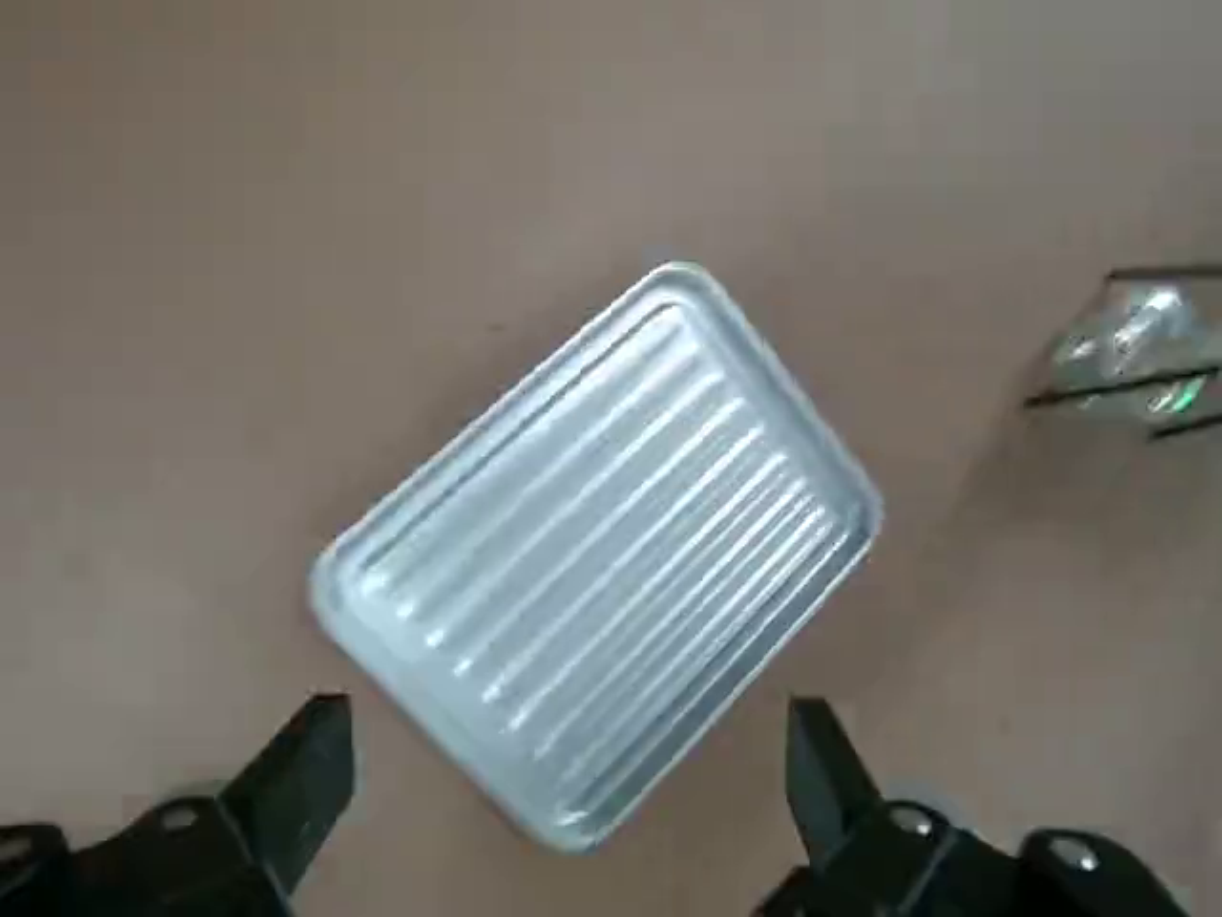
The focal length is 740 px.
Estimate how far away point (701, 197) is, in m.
0.41
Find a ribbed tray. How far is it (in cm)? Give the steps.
Pixel: (596, 549)
Endpoints: (423, 729), (804, 395)
Apparent size = sqrt((804 - 423)**2 + (729 - 395)**2) = 507 px
Actual size ~ 26.2 cm
Distance from the camera = focal length * actual size / apparent size = 740 * 26.2 / 507 = 38.2 cm
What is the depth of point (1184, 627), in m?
0.51
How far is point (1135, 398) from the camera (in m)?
0.46
